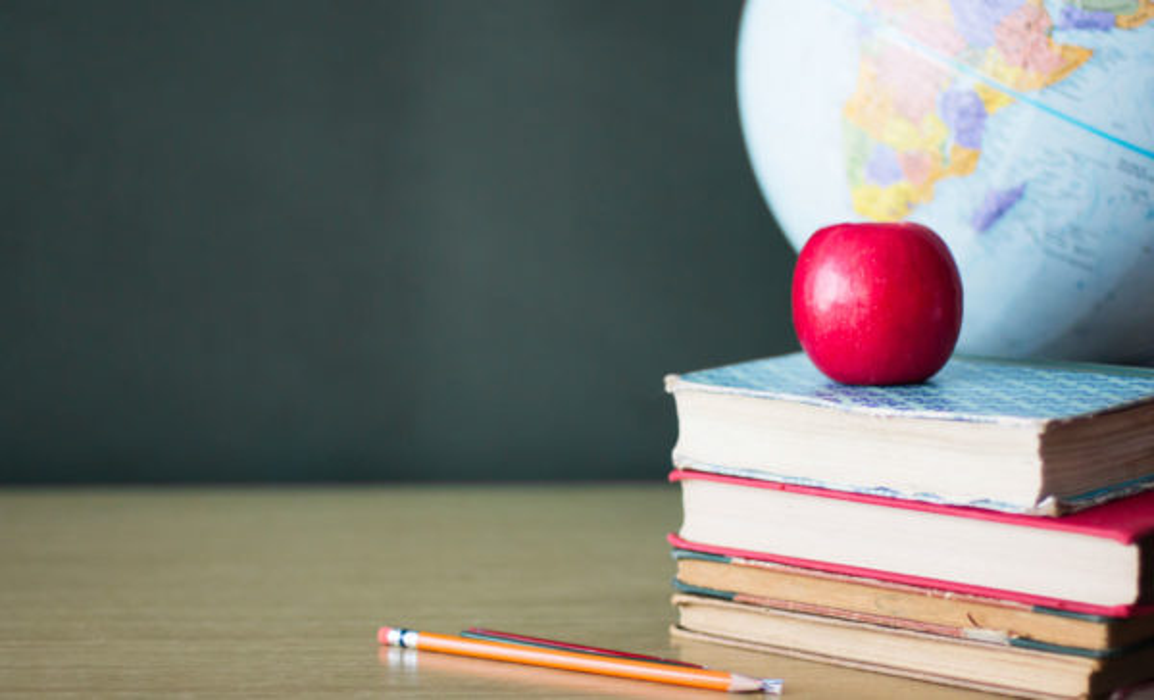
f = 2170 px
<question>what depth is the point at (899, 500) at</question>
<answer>89.5 centimeters</answer>
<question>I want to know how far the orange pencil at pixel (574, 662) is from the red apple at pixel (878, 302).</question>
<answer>20.0 centimeters</answer>
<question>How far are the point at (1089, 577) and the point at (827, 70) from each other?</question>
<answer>28.2 centimeters</answer>
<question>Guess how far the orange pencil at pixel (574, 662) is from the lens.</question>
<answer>91.1 centimeters</answer>
